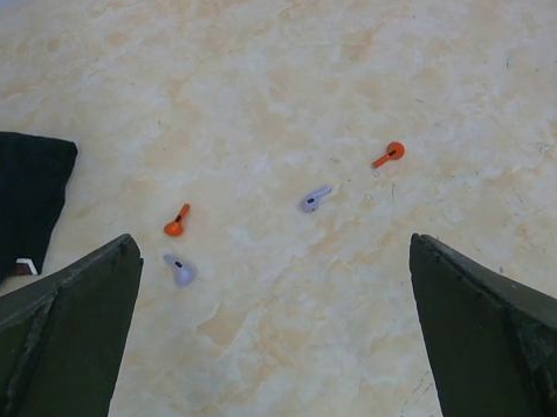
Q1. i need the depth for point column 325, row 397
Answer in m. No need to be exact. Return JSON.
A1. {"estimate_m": 0.34}

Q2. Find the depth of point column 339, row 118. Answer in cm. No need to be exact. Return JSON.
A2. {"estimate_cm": 44}

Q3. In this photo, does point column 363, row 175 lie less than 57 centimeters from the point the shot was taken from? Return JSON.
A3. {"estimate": true}

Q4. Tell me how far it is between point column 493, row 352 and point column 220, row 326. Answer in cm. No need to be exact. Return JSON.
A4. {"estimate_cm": 30}

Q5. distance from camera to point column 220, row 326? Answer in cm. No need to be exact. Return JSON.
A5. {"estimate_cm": 37}

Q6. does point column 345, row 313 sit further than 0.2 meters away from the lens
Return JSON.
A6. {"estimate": true}

